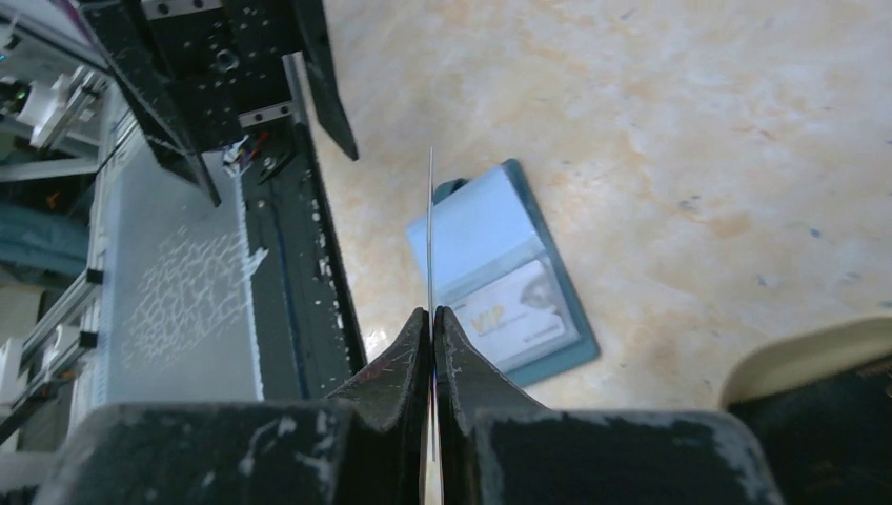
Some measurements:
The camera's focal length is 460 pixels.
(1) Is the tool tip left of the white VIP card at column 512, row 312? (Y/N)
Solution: Y
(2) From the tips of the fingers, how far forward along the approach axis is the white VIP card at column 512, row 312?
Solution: around 8.5 cm
